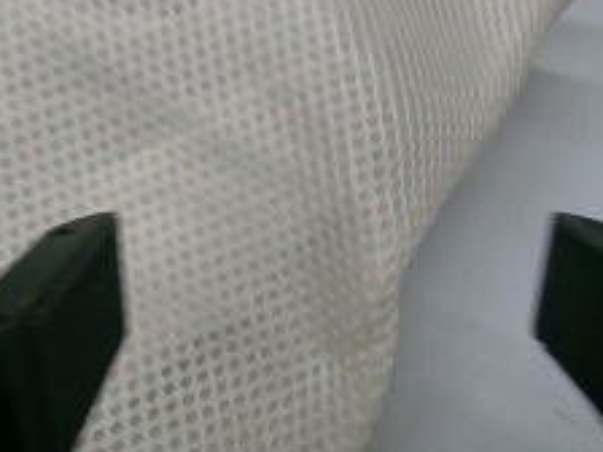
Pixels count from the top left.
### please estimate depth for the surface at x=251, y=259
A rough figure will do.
141 millimeters

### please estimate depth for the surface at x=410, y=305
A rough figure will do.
172 millimeters

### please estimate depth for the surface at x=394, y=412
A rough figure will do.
150 millimeters

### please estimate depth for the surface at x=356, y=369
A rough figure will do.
148 millimeters

